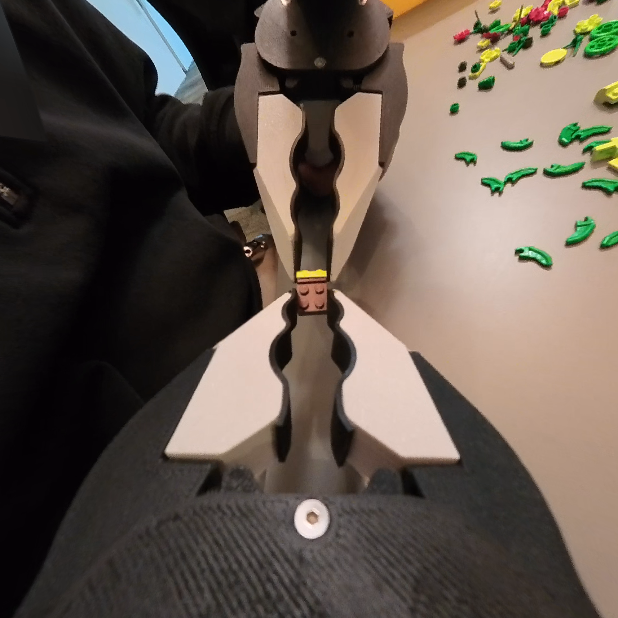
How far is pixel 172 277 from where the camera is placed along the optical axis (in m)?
0.206

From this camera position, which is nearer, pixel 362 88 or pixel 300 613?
pixel 300 613

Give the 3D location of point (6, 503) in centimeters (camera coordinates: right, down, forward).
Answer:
(-12.8, 8.3, 12.3)

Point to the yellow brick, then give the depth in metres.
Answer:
[310,273], 0.155 metres

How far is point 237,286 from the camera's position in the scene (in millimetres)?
234

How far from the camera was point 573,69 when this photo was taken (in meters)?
0.220

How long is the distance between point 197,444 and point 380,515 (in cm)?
4.1

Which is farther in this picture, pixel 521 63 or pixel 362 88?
pixel 521 63

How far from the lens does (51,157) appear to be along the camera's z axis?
0.560ft

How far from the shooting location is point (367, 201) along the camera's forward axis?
0.510ft

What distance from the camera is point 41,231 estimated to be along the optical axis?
0.155 meters

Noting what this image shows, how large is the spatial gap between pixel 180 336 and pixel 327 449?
119 mm

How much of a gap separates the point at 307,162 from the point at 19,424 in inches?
8.71

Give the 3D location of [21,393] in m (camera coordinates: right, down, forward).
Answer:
(-0.127, 0.038, 0.129)

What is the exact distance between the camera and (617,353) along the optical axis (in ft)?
0.403

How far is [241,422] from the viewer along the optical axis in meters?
0.070

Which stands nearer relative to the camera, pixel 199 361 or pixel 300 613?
pixel 300 613

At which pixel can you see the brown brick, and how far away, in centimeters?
(312, 299), 15.1 centimeters

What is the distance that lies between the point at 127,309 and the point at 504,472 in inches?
8.00
